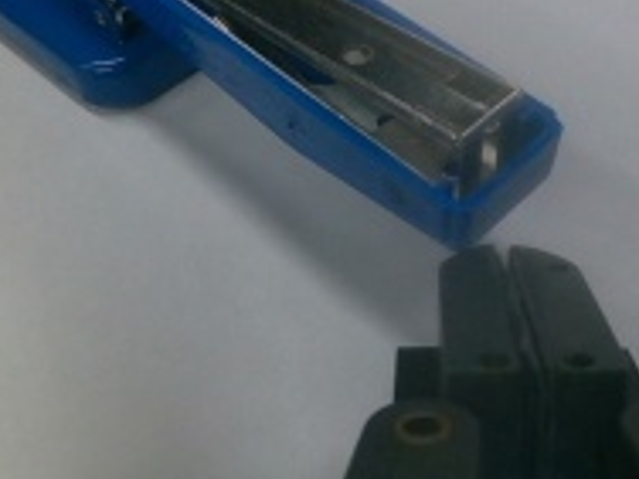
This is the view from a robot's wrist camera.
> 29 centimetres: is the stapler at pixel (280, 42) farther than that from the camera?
No.
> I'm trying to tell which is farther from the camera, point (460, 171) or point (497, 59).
Point (497, 59) lies farther out.
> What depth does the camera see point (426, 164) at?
10.2 centimetres from the camera.
